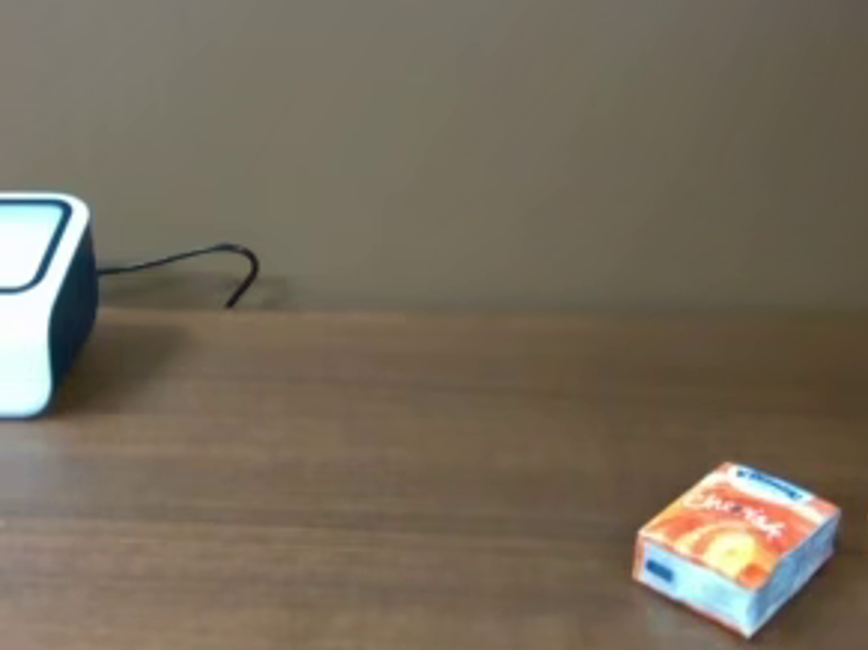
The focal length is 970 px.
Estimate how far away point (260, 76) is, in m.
0.59
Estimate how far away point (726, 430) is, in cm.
49.9
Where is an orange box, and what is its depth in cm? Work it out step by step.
Position in the image: (735, 550)
Endpoints: (667, 510), (806, 579)
Size in the image = sqrt((806 - 667)^2 + (579 - 510)^2) = 155 px
Physical size: about 5.8 cm
Distance from the camera = focal length * physical size / size in the image = 970 * 5.8 / 155 = 36.3 cm
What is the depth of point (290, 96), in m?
0.59
